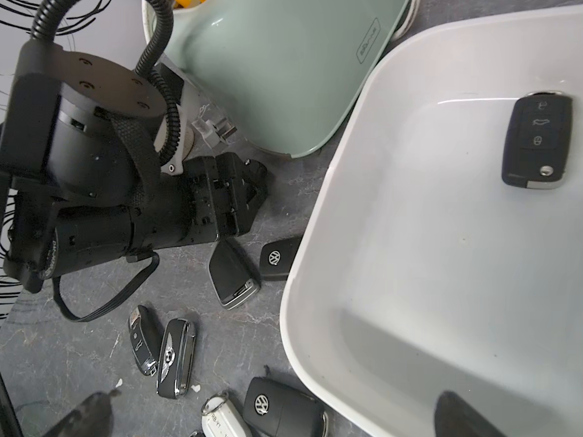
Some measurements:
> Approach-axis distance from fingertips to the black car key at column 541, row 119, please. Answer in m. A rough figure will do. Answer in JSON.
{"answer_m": 0.16}
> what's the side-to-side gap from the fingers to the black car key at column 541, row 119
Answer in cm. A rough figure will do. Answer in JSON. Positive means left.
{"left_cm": -18}
